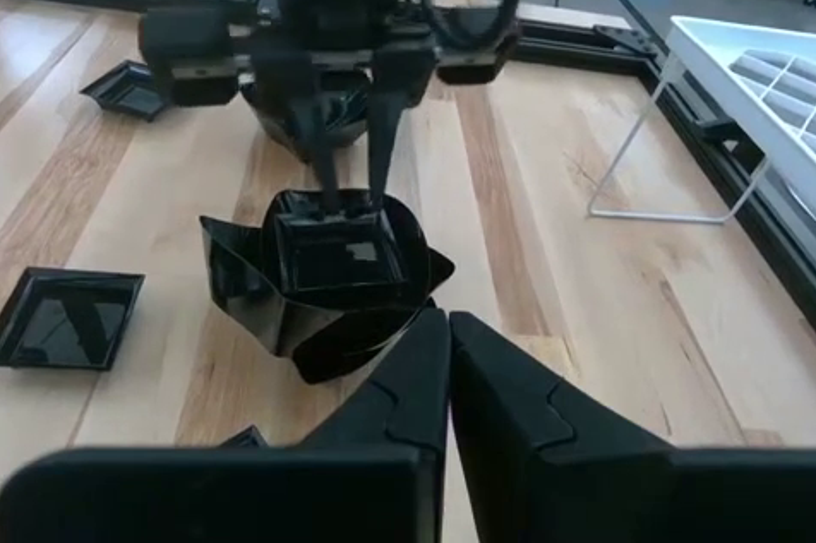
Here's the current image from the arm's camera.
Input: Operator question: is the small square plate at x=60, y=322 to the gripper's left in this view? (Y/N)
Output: Y
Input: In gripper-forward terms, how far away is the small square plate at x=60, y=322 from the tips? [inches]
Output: 6.2 in
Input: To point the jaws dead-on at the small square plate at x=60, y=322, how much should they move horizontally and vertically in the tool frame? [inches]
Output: left by 7.4 in and down by 3.5 in
